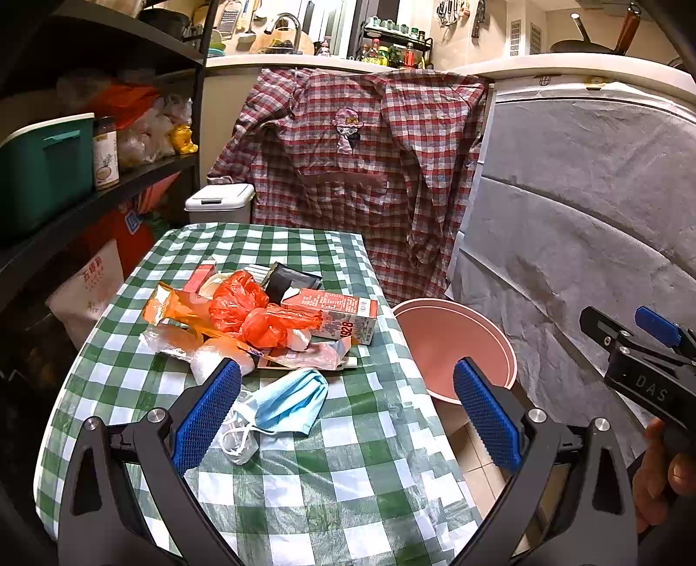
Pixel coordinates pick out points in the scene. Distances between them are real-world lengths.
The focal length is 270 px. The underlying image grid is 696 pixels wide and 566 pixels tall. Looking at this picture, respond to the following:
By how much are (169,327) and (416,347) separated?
471mm

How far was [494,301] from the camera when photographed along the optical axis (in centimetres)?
51.0

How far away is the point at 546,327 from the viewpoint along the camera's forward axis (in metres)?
0.368

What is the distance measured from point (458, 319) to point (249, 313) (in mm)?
407

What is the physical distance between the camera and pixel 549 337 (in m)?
0.359

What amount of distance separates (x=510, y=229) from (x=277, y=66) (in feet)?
2.899

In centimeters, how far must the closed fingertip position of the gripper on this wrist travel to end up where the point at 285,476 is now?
15.5

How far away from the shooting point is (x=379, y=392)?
280mm

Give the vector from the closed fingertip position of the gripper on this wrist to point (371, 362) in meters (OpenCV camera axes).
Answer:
(0.028, 0.062, 0.187)

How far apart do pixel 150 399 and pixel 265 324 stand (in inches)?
6.46

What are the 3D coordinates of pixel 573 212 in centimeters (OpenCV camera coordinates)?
(36.3, -11.4, 30.8)

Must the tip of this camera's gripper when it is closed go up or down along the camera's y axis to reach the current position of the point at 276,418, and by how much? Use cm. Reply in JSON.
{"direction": "down", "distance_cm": 8.8}

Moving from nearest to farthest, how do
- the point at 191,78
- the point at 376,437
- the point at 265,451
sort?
the point at 265,451 < the point at 376,437 < the point at 191,78

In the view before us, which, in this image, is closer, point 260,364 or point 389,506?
point 389,506

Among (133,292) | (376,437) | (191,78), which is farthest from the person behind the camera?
(191,78)

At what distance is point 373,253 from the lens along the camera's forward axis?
0.906 meters

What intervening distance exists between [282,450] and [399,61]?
1.606 m

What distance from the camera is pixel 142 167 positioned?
51.8 cm

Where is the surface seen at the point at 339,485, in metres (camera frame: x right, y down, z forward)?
(-0.008, 0.176, 0.185)

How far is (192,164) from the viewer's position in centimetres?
74.7

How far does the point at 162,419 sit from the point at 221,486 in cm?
17.4

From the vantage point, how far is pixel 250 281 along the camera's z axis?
0.308 m

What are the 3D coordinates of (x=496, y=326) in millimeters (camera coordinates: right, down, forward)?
(308, 90, 492)

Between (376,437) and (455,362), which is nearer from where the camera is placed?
(376,437)

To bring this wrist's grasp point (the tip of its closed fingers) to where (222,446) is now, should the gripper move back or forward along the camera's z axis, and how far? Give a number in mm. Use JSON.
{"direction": "forward", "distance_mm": 48}

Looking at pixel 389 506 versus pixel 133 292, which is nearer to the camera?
pixel 389 506

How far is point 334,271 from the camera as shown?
0.489 meters
